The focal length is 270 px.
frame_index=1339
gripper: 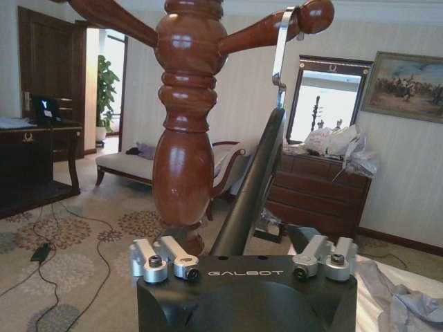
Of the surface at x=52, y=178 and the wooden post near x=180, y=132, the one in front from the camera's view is the wooden post near x=180, y=132.
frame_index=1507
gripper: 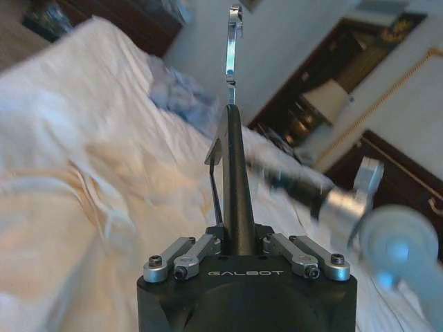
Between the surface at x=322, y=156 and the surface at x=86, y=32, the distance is 2.22m.
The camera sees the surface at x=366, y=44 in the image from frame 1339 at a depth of 2.83m.
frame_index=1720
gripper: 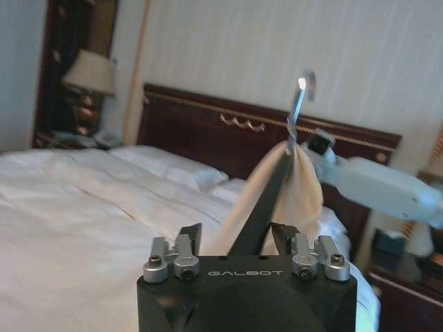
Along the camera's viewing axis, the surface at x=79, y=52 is 3.30m out.
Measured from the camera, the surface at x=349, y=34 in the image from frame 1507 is 3.45m away.
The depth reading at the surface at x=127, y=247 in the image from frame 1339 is 2.24m.
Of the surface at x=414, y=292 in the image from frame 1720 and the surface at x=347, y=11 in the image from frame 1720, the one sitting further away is the surface at x=347, y=11 in the image from frame 1720.
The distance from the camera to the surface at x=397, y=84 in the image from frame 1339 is 2.79m.
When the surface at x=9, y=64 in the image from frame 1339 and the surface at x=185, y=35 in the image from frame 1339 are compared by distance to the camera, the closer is the surface at x=185, y=35 in the image from frame 1339.
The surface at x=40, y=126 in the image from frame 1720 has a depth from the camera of 3.24m.
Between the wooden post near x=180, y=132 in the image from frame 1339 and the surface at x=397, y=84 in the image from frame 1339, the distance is 3.19m.
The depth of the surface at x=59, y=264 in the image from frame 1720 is 0.68m.
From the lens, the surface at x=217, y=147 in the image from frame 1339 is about 3.42m away.
